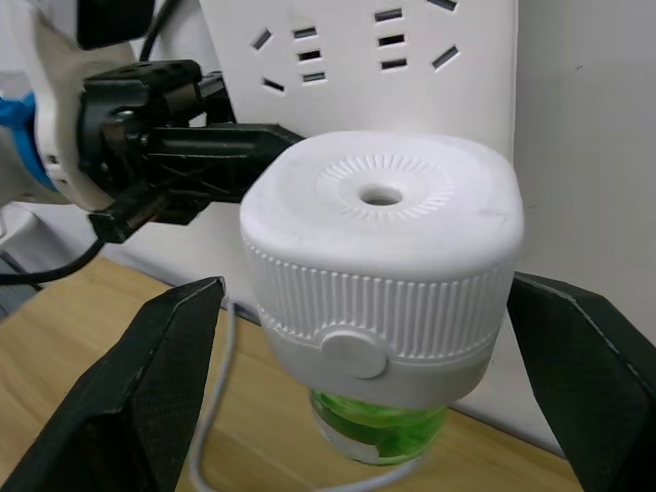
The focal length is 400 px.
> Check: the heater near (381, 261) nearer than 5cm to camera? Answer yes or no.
no
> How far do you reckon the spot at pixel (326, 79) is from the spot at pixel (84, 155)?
around 9.5cm
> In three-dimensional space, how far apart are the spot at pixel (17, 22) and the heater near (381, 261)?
around 14.3cm
